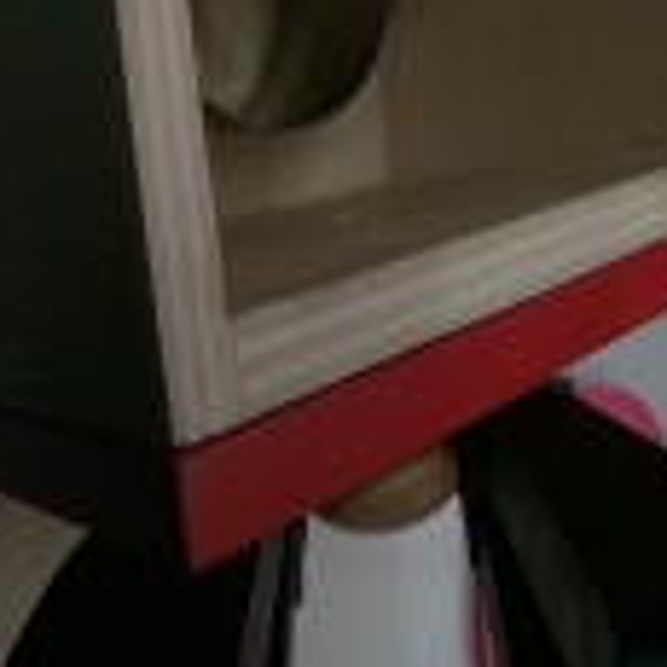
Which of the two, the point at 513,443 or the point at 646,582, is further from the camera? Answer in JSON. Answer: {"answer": "point at 513,443"}
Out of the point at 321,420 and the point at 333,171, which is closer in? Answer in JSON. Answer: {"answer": "point at 321,420"}
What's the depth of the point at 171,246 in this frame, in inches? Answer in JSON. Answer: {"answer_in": 2.7}
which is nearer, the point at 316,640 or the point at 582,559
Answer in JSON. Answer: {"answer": "point at 582,559"}
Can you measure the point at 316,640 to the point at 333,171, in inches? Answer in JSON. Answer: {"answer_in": 3.0}
